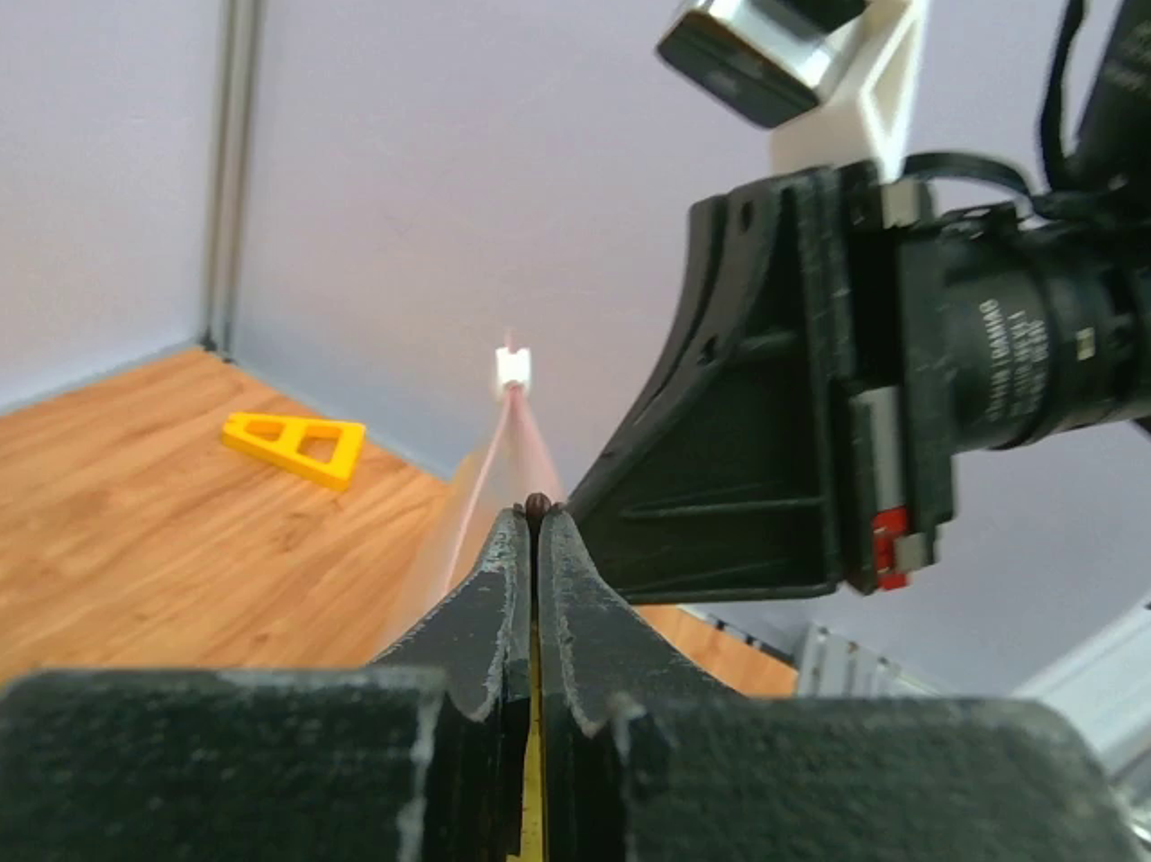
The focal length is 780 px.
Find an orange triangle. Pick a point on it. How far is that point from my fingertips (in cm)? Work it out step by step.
Where the fingertips would meet: pixel (538, 529), depth ≈ 14.9 cm
Orange triangle: pixel (269, 438), depth ≈ 75.2 cm
Forward = object depth - fingertip depth = 75.2 - 14.9 = 60.3 cm
Right of the fingertips ≈ -26.6 cm
Down from the fingertips ≈ -1.7 cm
Total distance = sqrt(forward^2 + right^2 + down^2) = sqrt(60.3^2 + (-26.6)^2 + (-1.7)^2) = 65.9 cm
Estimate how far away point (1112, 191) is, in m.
0.187
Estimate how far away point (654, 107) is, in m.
0.635
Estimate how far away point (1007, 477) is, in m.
0.636
